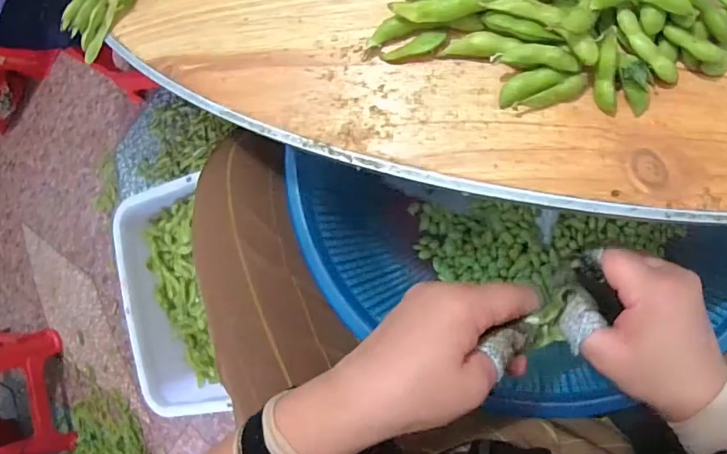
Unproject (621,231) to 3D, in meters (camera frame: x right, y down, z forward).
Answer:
(0.245, 0.001, 0.446)

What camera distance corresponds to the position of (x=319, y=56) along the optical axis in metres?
0.265

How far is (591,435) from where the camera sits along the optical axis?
321mm

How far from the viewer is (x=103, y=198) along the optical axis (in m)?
1.239

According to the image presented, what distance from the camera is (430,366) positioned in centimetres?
23.8

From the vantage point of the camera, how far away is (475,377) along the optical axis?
0.793ft

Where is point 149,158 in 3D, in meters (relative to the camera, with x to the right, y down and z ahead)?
(-0.544, -0.178, 1.199)

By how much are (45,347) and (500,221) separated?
4.260 ft

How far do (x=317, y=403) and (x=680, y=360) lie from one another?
0.629 ft

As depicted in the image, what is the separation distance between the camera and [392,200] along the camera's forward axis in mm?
519

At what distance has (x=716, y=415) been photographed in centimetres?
21.4

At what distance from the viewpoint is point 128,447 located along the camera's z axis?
3.870ft

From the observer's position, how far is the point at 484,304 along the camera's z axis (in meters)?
0.256

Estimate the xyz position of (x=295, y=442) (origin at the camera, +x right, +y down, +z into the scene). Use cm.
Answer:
(-3.8, 10.6, 24.2)
